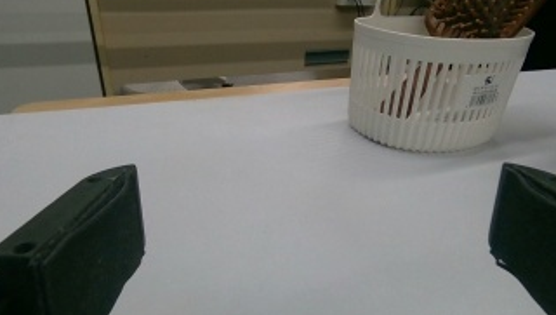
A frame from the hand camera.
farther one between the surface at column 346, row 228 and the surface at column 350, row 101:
The surface at column 350, row 101
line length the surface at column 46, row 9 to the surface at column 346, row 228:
132 cm
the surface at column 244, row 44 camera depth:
149 cm
